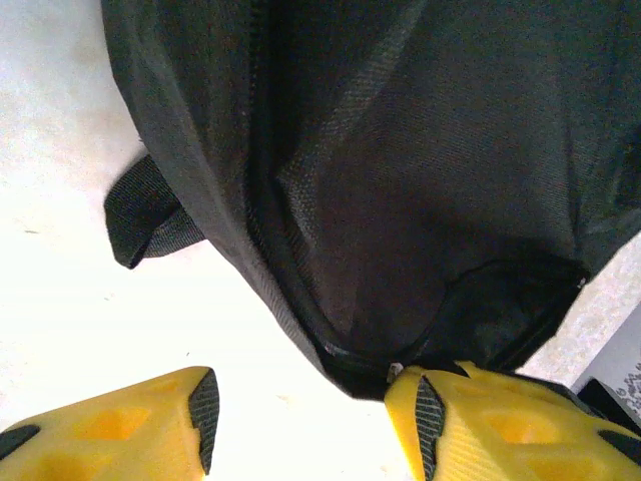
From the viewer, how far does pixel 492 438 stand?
0.204 feet

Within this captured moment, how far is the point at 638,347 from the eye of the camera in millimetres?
732

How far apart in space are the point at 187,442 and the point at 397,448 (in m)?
0.403

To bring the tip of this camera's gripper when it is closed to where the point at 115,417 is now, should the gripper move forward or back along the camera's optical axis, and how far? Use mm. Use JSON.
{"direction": "back", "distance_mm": 22}

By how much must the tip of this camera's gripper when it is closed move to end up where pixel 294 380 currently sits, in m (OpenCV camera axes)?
(-0.015, 0.065, 0.193)

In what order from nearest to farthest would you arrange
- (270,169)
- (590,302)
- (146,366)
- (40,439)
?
(40,439) < (270,169) < (146,366) < (590,302)

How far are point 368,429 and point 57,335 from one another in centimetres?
28.4

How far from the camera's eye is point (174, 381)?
82 millimetres

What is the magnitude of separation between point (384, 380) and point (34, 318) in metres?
0.157

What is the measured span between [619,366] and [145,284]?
34.37 inches

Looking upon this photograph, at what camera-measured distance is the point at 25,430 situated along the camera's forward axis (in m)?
0.063

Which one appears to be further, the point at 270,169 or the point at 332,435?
the point at 332,435

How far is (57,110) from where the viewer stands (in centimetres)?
15.1

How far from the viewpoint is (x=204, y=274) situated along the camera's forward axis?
8.38 inches

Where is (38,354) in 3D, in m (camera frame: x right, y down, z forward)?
(-0.130, 0.052, 0.184)

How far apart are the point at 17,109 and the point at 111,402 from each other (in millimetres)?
129

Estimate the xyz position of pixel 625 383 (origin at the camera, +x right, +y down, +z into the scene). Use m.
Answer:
(0.570, 0.255, 0.713)

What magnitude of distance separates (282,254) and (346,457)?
342 mm

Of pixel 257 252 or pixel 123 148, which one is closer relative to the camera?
pixel 257 252

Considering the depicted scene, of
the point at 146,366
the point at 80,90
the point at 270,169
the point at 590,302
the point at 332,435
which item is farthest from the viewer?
the point at 590,302

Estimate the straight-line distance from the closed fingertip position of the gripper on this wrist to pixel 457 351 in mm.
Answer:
128

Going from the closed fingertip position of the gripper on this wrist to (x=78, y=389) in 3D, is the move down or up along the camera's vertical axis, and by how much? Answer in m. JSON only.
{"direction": "down", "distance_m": 0.041}

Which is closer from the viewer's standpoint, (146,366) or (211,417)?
(211,417)

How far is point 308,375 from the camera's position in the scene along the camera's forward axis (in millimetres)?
292

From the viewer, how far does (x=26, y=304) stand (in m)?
0.173

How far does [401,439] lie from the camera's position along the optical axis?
13.4 centimetres

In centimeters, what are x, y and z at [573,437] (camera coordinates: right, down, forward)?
(4.2, 3.1, 6.2)
